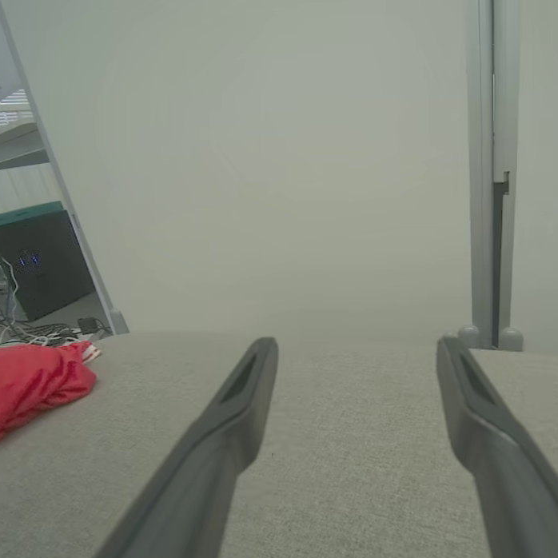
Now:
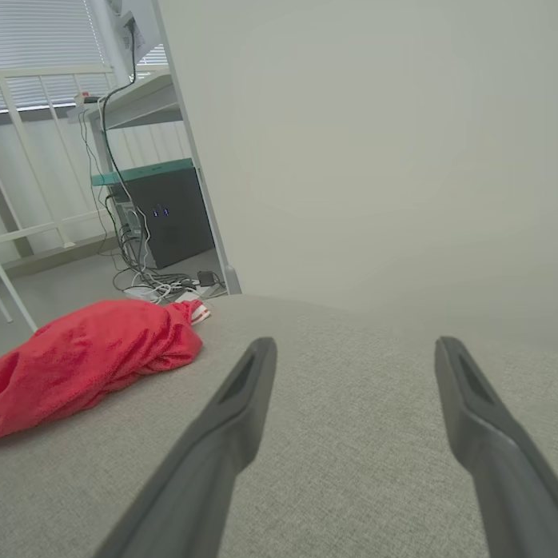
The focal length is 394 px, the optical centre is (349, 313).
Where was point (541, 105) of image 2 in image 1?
[375, 155]
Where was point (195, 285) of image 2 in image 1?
[76, 334]
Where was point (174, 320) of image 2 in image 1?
[67, 359]
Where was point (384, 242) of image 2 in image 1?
[267, 272]
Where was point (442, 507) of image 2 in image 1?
[298, 450]
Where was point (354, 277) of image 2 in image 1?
[243, 307]
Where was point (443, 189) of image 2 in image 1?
[310, 224]
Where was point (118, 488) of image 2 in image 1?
[36, 495]
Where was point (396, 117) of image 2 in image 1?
[263, 164]
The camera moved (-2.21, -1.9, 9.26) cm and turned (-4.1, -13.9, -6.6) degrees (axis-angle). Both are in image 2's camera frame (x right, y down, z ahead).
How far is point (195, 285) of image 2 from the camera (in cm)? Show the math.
Same point in image 1: (76, 334)
Lens distortion: small
Without the rotation = (76, 334) rotated by (4.1, 13.9, 6.6) degrees = (200, 282)
Shift in x = 200 − 195 = 5 px, too small to triangulate
Depth by eye ≈ 159.1 cm
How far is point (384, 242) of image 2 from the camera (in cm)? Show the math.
Same point in image 1: (267, 272)
Lens distortion: small
Without the rotation = (267, 272) rotated by (4.1, 13.9, 6.6) degrees = (370, 241)
Shift in x = 370 − 384 = -14 px
Pixels from centre = 370 − 349 = 21 px
Depth = (focal length × move right − pixels from centre × move ahead) ÷ shift = (394 × (-2.21) − 21 × 9.26) ÷ (-14) = (-870.74 − 194.46) ÷ (-14) = -1065.2 ÷ (-14) = 76.1 cm
